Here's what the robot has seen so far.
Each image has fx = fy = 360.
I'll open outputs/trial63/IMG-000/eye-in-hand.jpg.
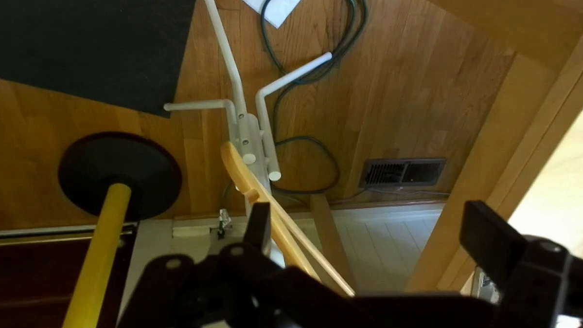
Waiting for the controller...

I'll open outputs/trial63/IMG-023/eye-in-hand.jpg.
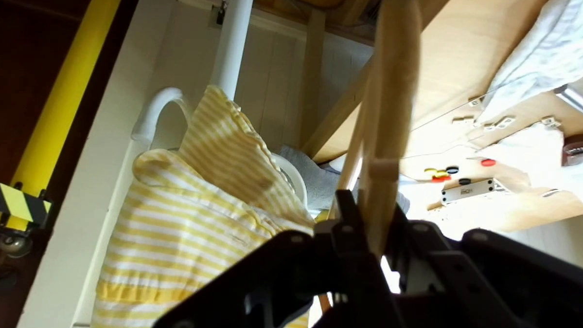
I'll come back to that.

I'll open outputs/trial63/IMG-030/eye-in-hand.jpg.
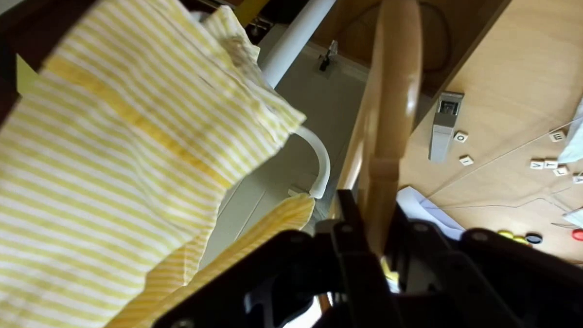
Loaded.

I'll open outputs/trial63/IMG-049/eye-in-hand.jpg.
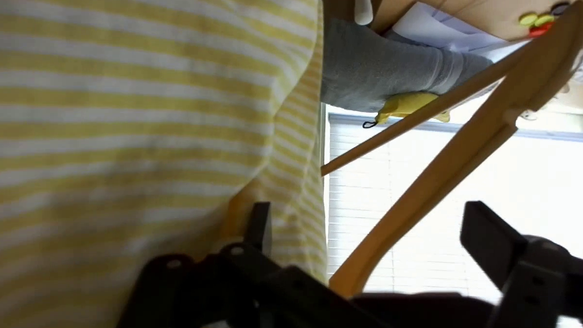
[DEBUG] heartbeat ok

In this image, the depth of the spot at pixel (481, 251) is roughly 5.5 in.
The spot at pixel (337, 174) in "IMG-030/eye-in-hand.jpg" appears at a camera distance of 47.3 in.
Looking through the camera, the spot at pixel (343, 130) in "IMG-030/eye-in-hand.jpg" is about 51.4 in away.
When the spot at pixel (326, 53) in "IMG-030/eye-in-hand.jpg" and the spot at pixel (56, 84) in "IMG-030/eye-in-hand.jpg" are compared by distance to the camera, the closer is the spot at pixel (56, 84) in "IMG-030/eye-in-hand.jpg".
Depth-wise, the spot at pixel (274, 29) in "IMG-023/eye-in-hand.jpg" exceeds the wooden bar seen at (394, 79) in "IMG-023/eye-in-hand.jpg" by 50.6 in.
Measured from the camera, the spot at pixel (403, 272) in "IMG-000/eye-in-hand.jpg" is 46.7 in away.
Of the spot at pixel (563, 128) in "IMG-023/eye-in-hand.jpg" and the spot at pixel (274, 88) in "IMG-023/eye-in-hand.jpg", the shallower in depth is the spot at pixel (563, 128) in "IMG-023/eye-in-hand.jpg".
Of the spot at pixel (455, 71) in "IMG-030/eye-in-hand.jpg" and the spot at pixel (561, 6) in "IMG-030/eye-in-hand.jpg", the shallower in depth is the spot at pixel (561, 6) in "IMG-030/eye-in-hand.jpg".
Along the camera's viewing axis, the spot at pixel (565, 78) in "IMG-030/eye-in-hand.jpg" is 18.7 in out.
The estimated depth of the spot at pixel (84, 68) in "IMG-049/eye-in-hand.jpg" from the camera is 4.4 in.
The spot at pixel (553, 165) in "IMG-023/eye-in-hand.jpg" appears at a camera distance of 30.3 in.
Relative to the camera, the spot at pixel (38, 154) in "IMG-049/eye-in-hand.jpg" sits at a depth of 4.2 in.
